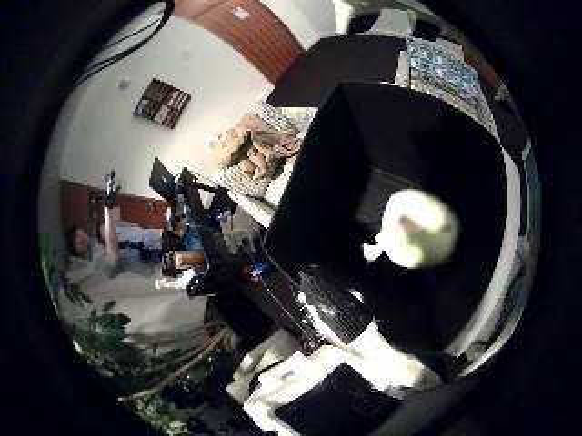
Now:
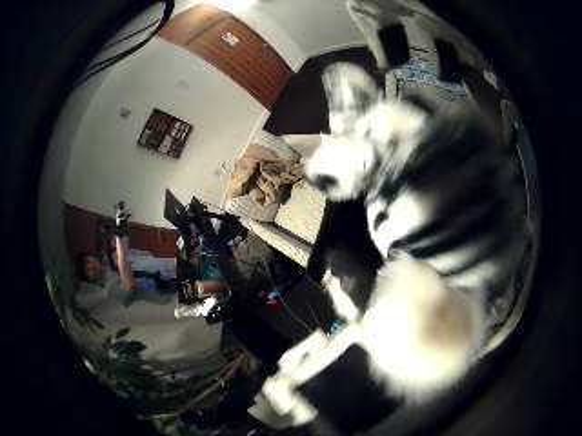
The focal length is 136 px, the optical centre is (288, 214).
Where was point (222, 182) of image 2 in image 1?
[217, 155]
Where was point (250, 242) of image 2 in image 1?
[238, 217]
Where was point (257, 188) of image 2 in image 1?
[247, 159]
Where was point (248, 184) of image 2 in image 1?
[238, 154]
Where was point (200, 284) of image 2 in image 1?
[179, 255]
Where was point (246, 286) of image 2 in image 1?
[228, 260]
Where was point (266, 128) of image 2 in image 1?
[268, 101]
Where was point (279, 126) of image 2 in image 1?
[278, 98]
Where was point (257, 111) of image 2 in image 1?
[260, 84]
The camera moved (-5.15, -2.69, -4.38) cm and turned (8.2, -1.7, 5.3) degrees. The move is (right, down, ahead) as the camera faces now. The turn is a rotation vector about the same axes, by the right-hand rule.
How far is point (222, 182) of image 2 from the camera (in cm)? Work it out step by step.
In image 1: (217, 155)
Lens distortion: too large to triangulate
Estimated depth ~ 225.1 cm
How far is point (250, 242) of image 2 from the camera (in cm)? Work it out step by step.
In image 1: (238, 217)
Lens distortion: small
Corrected for the turn = (238, 217) rotated by (-8.2, 1.7, -5.3) degrees = (243, 241)
Parallax in x = 243 - 250 = -7 px, too small to triangulate
Estimated depth ~ 126.9 cm
